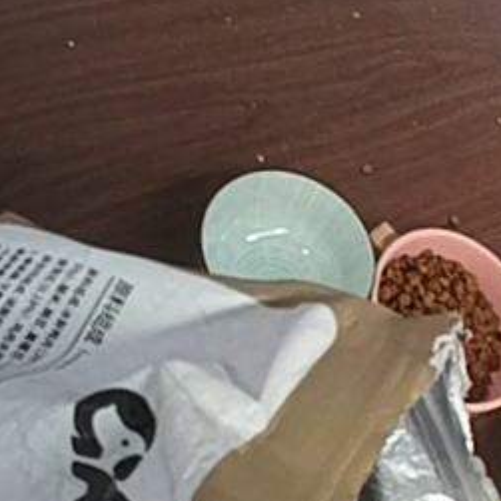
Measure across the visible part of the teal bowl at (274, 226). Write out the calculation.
Real size ≈ 10.5 cm
Opposite edges: (205, 216), (367, 240)
Size in the image = √((367 - 205)² + (240 - 216)²) = 164 px
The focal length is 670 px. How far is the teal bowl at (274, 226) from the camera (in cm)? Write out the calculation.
Distance = focal length × real size / size in the image = 670 × 10.5 / 164 = 42.9 cm
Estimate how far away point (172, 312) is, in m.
0.163
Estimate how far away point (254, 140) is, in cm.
50.5
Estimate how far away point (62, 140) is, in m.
0.463
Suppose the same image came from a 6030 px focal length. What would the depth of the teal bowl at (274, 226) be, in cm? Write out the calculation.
Distance = focal length × real size / size in the image = 6030 × 10.5 / 164 = 386.1 cm
